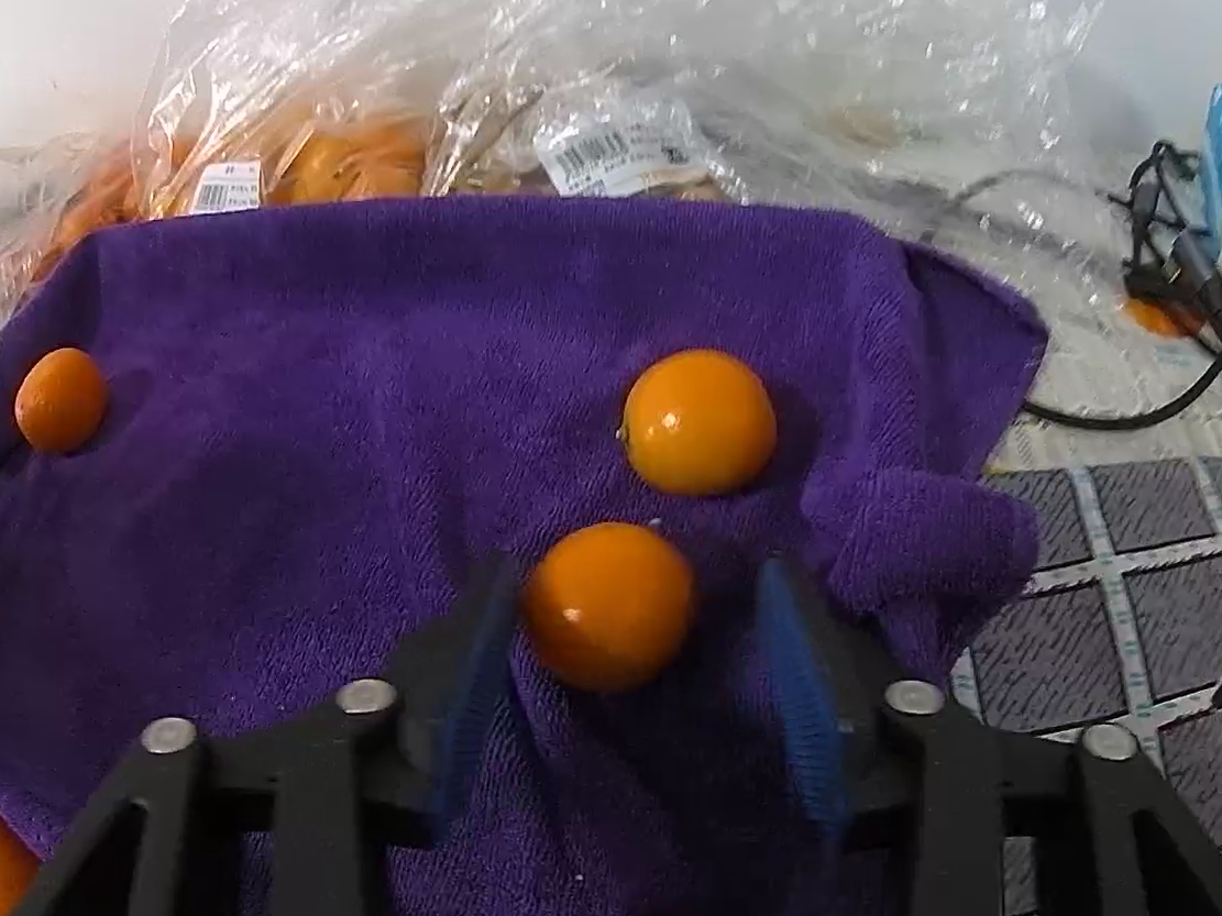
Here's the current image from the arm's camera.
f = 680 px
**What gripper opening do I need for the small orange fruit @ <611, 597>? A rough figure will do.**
3cm

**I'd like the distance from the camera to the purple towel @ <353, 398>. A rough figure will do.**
19cm

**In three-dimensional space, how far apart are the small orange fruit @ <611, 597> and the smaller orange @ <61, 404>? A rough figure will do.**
21cm

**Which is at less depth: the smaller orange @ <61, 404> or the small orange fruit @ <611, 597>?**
the small orange fruit

